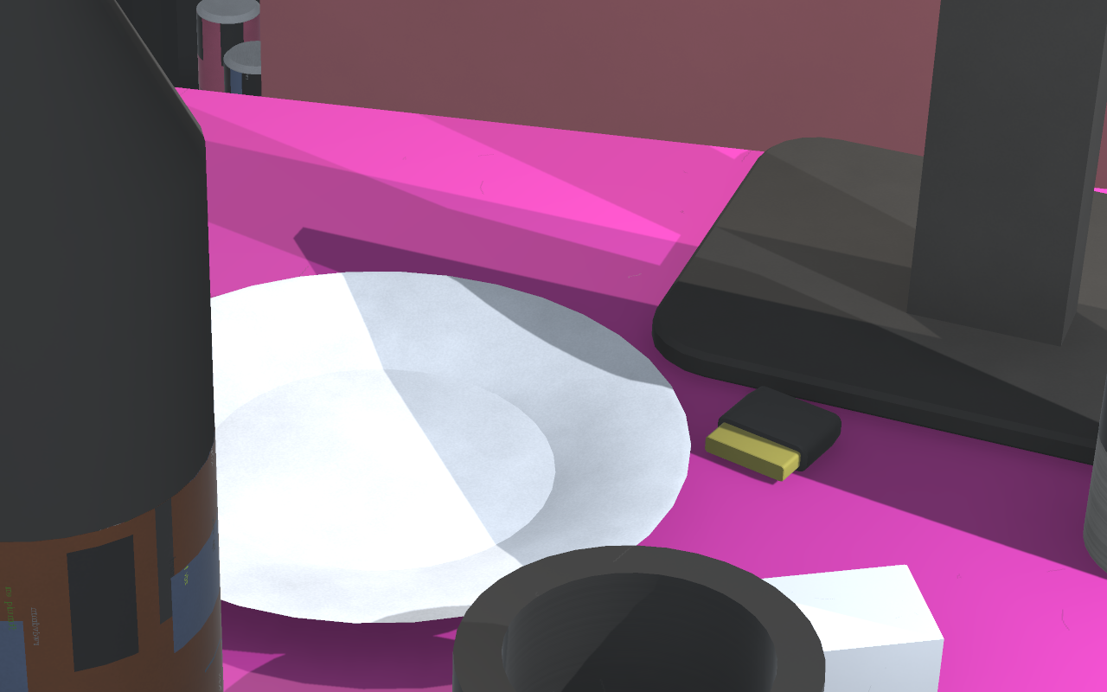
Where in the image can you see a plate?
(424,442)

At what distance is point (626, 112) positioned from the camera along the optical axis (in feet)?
4.853

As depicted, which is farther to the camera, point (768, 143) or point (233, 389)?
point (768, 143)

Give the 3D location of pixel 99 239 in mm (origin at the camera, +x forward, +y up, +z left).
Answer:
(666, 23, 98)

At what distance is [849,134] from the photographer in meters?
1.465

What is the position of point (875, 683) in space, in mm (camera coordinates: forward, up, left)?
(903, -99, -95)

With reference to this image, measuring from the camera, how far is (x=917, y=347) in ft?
3.464

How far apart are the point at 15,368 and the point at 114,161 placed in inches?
2.01

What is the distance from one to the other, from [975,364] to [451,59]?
0.495 metres

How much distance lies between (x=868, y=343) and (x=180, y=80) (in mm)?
1673

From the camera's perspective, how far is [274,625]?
929 millimetres

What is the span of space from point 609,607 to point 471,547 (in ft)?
0.288

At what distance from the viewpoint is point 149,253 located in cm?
67.8

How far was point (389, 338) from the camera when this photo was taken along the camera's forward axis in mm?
1052

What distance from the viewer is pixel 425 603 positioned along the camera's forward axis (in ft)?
3.008

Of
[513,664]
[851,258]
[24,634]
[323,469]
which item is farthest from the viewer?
[851,258]

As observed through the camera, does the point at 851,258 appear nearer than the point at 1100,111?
No

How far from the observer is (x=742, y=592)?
0.871 m
